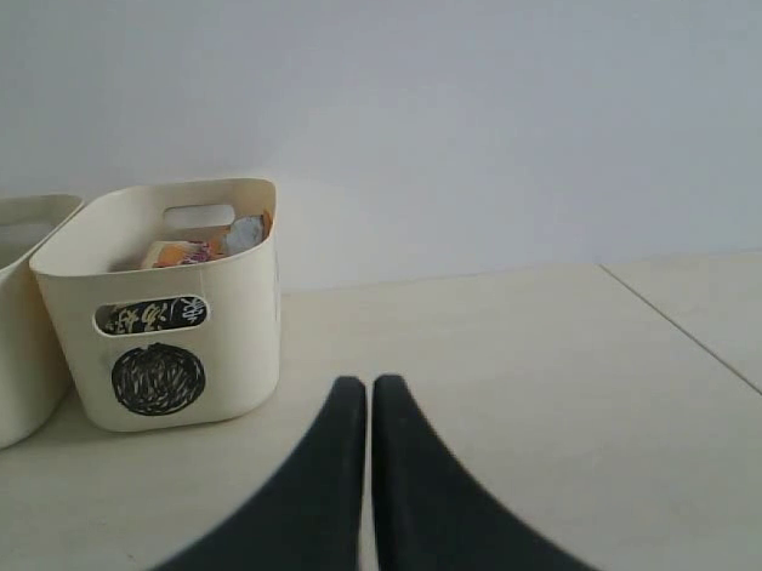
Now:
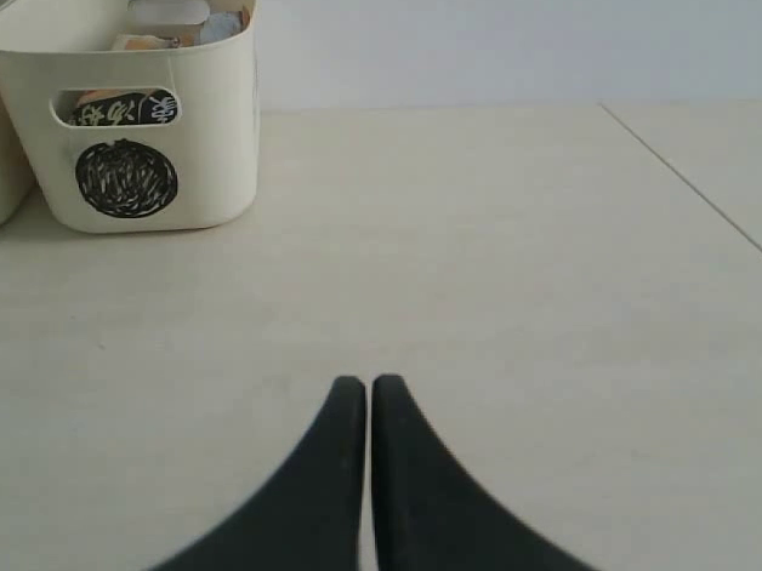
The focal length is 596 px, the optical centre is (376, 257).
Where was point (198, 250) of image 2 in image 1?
[223, 442]
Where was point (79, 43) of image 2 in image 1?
[118, 251]
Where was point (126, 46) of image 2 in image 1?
[161, 254]
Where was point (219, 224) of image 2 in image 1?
[242, 414]
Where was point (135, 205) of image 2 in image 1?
[165, 403]
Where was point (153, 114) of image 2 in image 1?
[184, 314]
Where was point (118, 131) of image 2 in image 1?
[152, 336]
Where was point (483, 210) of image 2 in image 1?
[498, 381]
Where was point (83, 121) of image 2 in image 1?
[119, 325]
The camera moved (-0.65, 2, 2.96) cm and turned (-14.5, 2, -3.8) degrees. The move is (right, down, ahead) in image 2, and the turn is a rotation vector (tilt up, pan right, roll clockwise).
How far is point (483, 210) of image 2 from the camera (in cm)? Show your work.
In image 1: (498, 381)
Lens distortion: small
With the camera's turn undone = (498, 381) rotated by (14.5, -2, 3.8) degrees = (471, 235)
Disparity in y = 235 - 210 = 25 px
Pixels from centre = 235 - 257 = -22 px
Depth = (focal length * move down - pixels from centre * move ahead) / disparity = (596 * 2 - (-22) * 2.96) / 25 = (1192 - (-65.12)) / 25 = 1257.12 / 25 = 50.3 cm
